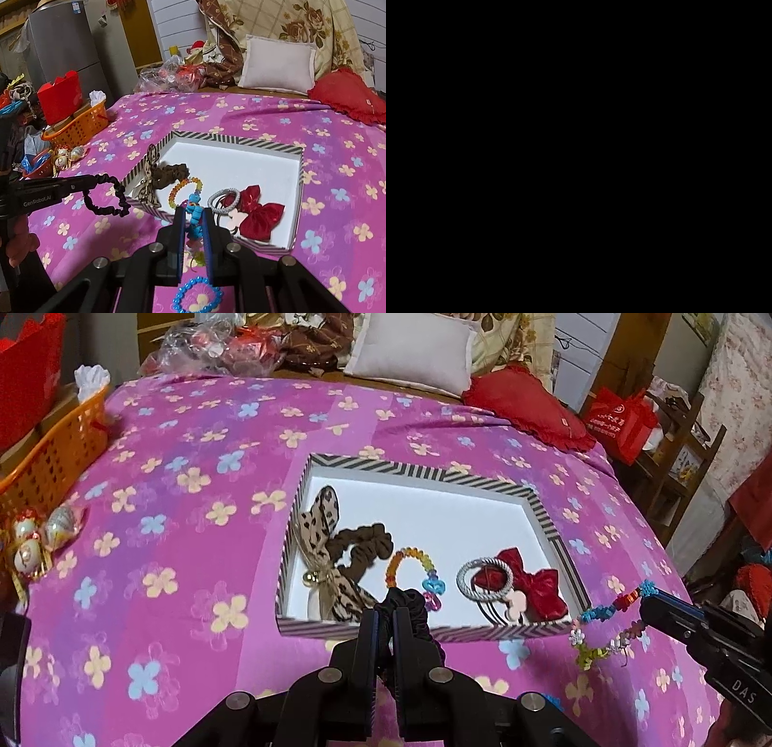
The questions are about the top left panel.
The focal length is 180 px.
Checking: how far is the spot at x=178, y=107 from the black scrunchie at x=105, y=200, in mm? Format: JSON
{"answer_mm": 469}
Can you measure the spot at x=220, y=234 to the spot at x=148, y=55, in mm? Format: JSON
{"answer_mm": 1574}
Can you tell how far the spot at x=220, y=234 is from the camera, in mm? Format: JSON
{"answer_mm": 87}
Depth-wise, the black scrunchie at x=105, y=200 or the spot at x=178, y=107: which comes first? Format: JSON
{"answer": "black scrunchie at x=105, y=200"}
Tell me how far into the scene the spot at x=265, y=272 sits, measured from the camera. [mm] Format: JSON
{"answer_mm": 59}
